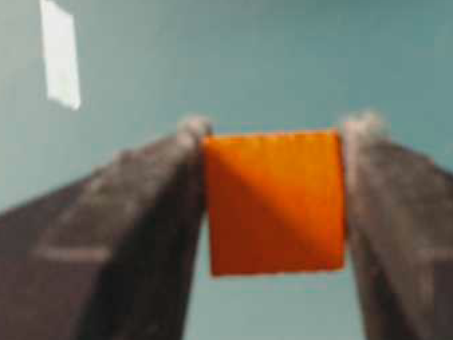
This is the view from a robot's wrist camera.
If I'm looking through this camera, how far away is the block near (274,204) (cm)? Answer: 15.1 cm
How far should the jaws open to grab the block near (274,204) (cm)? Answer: 2.4 cm
